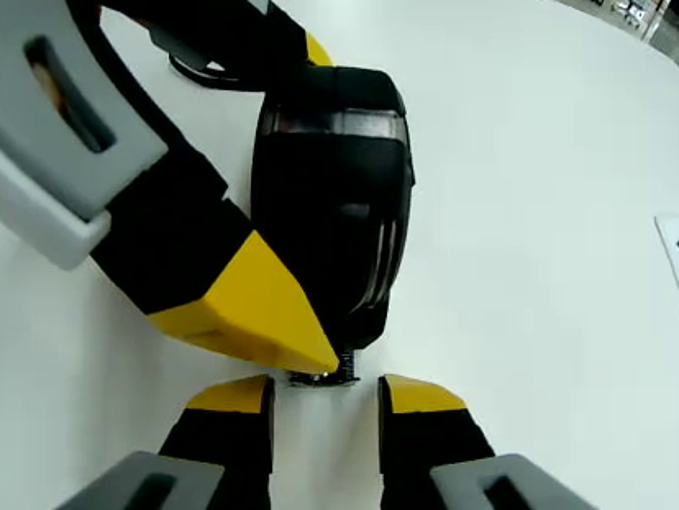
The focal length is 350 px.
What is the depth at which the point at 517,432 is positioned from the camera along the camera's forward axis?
12.8cm

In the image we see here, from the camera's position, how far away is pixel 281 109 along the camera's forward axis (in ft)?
0.275

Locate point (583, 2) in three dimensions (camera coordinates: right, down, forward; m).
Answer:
(3.061, -2.946, 2.589)

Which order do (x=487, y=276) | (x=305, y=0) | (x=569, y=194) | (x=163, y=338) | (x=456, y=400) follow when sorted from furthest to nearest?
(x=305, y=0) → (x=569, y=194) → (x=487, y=276) → (x=163, y=338) → (x=456, y=400)

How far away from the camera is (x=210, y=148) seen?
183 millimetres

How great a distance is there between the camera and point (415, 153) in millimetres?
191

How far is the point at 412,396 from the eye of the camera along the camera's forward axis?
0.307 ft

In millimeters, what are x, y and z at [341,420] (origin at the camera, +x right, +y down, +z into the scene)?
(1, 67, 129)

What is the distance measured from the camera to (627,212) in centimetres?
18.9

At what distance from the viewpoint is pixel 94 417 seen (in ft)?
0.377

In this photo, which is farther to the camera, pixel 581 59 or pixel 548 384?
pixel 581 59

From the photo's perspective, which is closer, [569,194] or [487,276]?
[487,276]

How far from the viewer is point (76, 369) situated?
0.402 feet

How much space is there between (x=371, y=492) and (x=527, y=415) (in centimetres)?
7.7

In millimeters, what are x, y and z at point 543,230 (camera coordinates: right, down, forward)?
(118, -11, 175)

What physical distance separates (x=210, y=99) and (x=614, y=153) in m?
0.321

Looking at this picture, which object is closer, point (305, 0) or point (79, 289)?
point (79, 289)

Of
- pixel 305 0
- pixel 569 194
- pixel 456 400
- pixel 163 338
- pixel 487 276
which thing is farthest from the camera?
pixel 305 0

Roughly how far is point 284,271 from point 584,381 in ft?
0.543

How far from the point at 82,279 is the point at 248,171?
10.8cm

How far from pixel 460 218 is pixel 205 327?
146 mm

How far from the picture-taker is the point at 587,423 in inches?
5.04

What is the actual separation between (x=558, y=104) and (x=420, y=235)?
0.658ft
